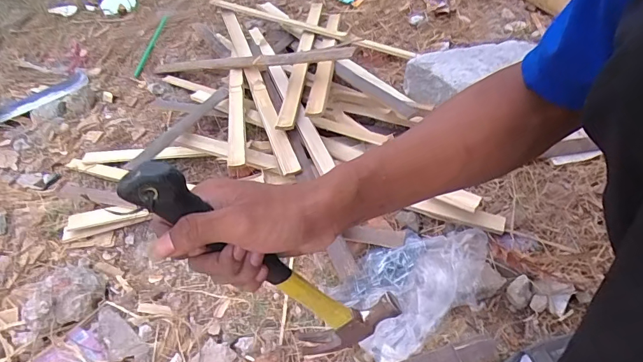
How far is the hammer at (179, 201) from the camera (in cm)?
33.0
